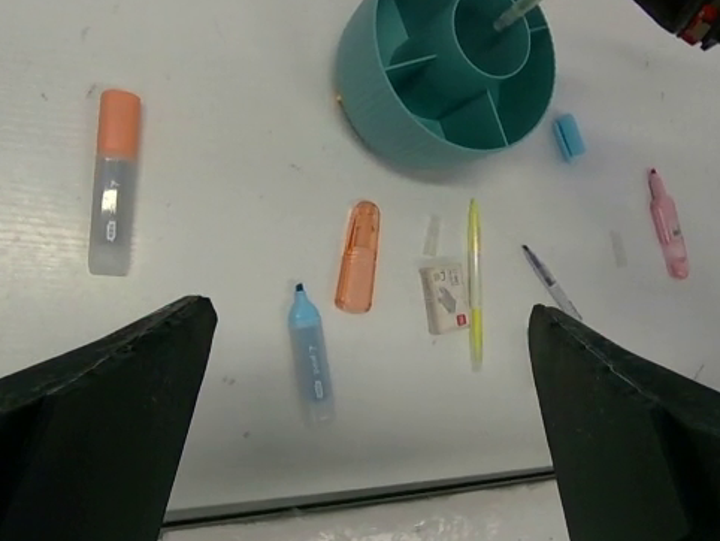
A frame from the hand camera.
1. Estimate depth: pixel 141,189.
398 millimetres
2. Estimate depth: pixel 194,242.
409 millimetres
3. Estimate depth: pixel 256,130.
429 millimetres
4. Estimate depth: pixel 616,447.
90 millimetres
